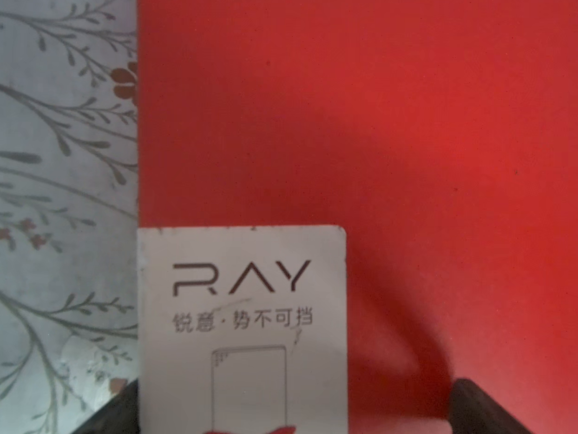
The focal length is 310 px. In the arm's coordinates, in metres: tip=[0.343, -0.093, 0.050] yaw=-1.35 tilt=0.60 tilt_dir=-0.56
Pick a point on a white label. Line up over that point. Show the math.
White label: at (242, 293)
Spot straight below the gripper: (301, 400)
Gap right in the image: about -0.017 m
Gap up in the image: about 0.031 m
Image right, in the arm's axes = (cos(yaw), sin(yaw)) = (cos(-1.35), sin(-1.35)) = (0.219, -0.976)
Image up, in the arm's axes = (-sin(yaw), cos(yaw)) = (0.976, 0.219)
Move = gap right * image right + gap up * image up = -0.017 * (0.219, -0.976) + 0.031 * (0.976, 0.219) = (0.027, 0.023) m
New position = tip + move = (0.343, -0.093) + (0.027, 0.023) = (0.370, -0.070) m
Distance to move = sqrt(0.027^2 + 0.023^2) = 0.035 m
Lined up already (within 0.02 m)? 0.035 >= 0.02, so no
